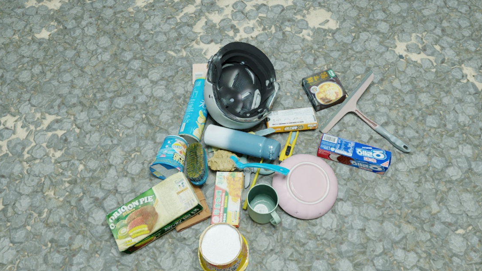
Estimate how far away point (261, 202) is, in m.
1.03
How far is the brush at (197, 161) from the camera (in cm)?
114.1
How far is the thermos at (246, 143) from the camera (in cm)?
114.7
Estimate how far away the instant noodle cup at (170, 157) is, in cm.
115.3
